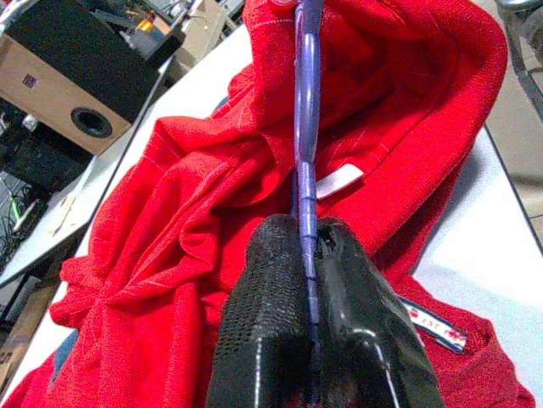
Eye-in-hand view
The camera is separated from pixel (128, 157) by 81.7 centimetres.
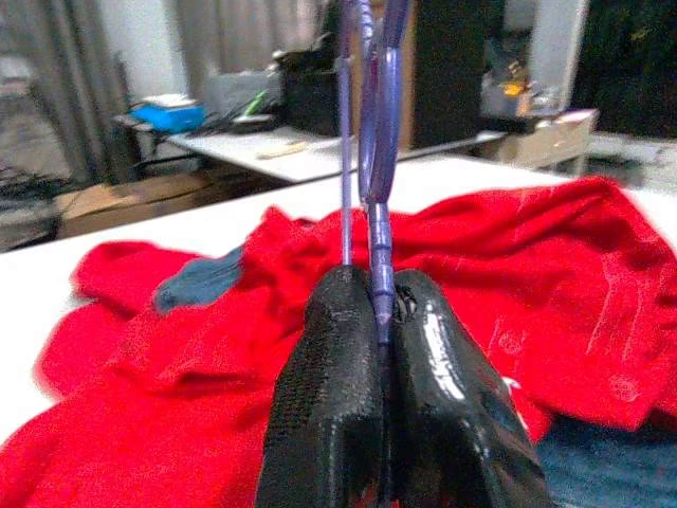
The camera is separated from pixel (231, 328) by 24.2 centimetres.
